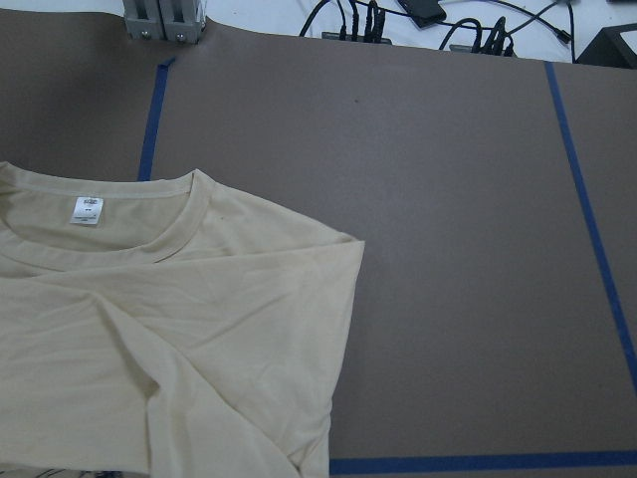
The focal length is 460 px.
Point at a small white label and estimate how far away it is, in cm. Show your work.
Pixel: (87, 211)
Endpoints: (83, 223), (90, 198)
Span in the image = √((90 - 83)² + (223 - 198)²) = 26 px
Actual span ≈ 2.2 cm
Distance from the camera = focal length · actual span / span in the image = 460 · 2.2 / 26 = 38.9 cm
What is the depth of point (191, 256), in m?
0.364
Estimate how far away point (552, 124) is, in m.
0.469
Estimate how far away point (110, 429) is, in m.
0.305
